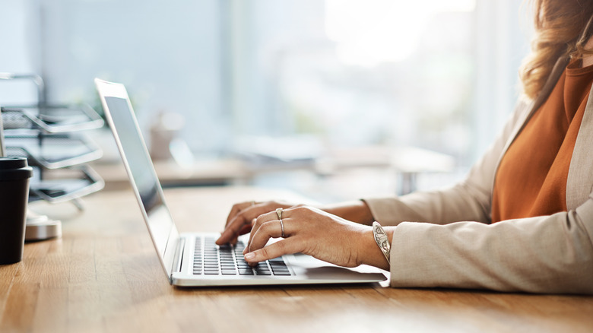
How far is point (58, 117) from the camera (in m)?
1.415
